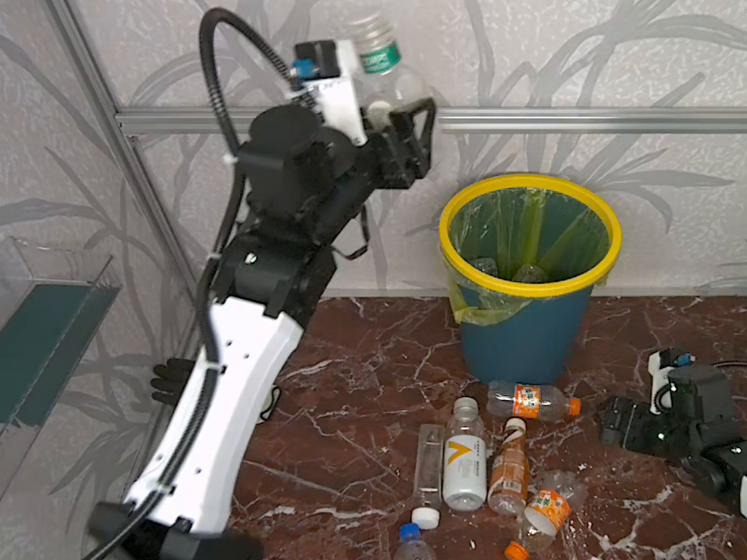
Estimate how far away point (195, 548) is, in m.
0.425
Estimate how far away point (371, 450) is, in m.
1.013
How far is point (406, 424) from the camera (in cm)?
103.5
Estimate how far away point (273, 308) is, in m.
0.481
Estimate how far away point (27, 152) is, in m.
0.805
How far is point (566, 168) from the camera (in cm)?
107.7
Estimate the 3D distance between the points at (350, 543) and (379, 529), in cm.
4.7
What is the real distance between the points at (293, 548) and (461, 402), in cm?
35.5
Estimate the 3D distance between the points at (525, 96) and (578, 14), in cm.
14.1
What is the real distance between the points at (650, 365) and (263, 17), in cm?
75.1
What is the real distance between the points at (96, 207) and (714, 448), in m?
0.974
